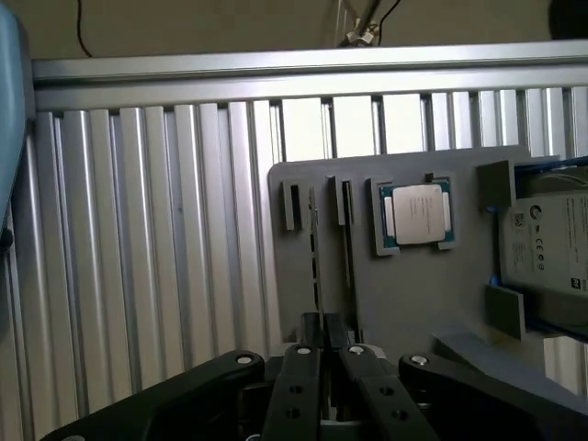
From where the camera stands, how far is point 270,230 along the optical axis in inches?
10.74

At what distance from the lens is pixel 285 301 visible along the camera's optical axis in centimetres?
27.1

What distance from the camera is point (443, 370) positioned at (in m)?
0.097

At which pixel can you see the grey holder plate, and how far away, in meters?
(413, 294), 0.274 meters

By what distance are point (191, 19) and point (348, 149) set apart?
1.043 m

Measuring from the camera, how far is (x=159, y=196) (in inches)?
10.58

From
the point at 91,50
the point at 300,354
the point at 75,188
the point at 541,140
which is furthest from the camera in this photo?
the point at 91,50

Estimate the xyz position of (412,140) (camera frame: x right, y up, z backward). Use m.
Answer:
(0.093, 0.066, -0.281)

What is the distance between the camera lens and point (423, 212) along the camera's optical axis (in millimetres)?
259

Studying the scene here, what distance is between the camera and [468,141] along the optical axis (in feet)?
0.931

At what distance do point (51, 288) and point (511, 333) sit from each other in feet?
1.086

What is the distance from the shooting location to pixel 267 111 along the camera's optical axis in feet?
0.900

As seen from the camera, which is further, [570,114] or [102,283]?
[570,114]

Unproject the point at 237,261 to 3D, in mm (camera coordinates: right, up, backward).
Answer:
(-42, -28, -274)

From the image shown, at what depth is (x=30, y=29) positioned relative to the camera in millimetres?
1053

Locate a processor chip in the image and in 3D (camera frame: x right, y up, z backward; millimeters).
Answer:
(416,213), at (89, 8, -259)

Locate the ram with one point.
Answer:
(316, 262)

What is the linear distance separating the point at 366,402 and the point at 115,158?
0.254m

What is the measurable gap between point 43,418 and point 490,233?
0.362 metres

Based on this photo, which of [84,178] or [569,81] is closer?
[84,178]
